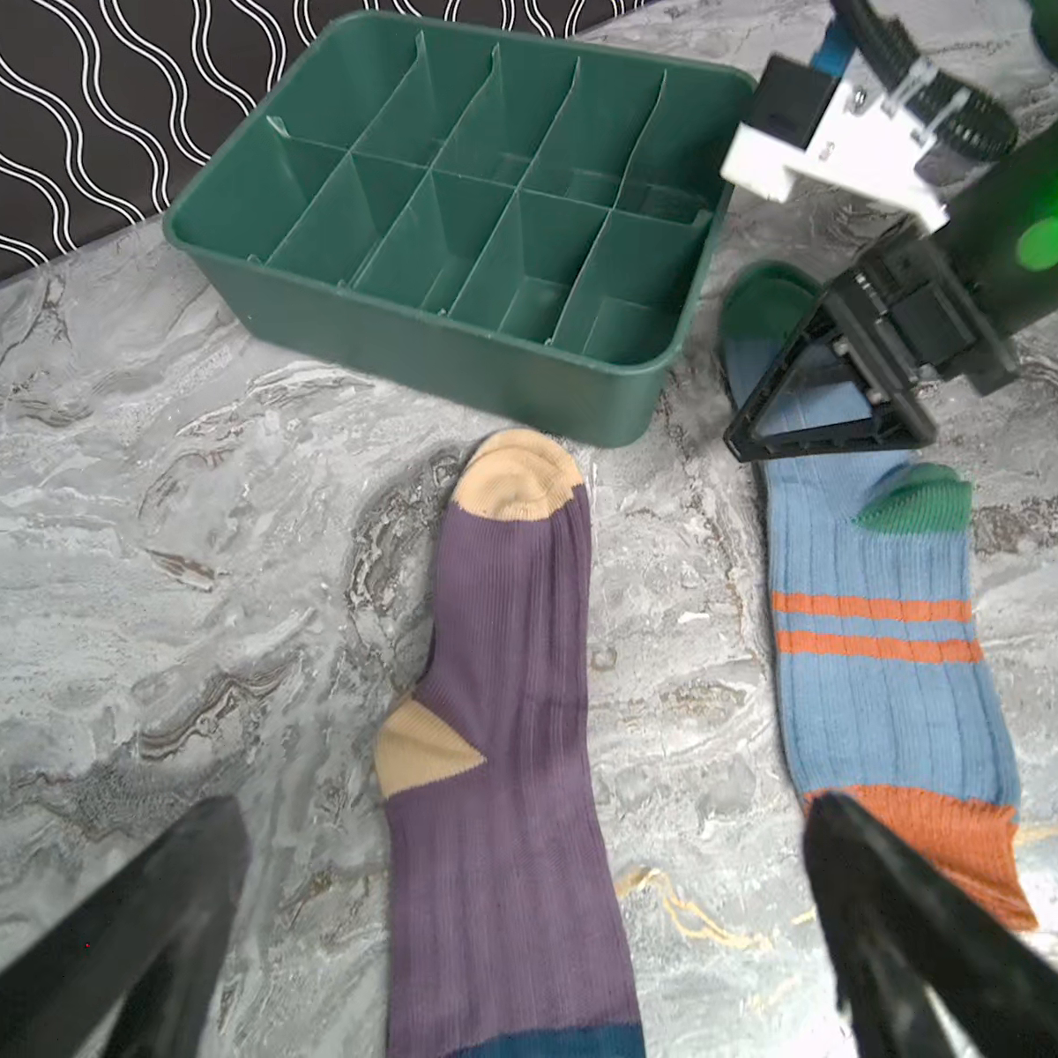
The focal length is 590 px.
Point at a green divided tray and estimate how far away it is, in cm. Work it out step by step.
Location: (456, 214)
Edge pixels: (243, 124), (705, 270)
Apparent span = sqrt((705 - 243)^2 + (270 - 124)^2) = 485 px
Actual span: about 30.3 cm
Depth = focal length * actual span / apparent span = 590 * 30.3 / 485 = 36.9 cm
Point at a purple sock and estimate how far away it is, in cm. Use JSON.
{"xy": [509, 972], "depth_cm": 24.0}
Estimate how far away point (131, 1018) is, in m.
0.071
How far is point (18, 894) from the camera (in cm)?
27.2
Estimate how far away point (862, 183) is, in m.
0.236
